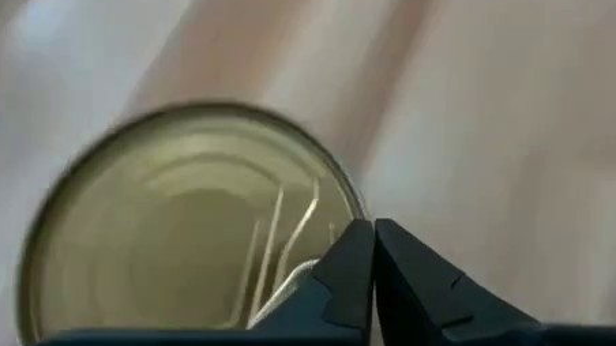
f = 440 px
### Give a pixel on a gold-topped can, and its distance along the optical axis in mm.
(168, 229), 129 millimeters

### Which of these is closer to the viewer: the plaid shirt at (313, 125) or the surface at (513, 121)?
Not found.

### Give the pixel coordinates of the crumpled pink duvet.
Crumpled pink duvet not visible.

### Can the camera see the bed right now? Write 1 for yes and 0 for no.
0

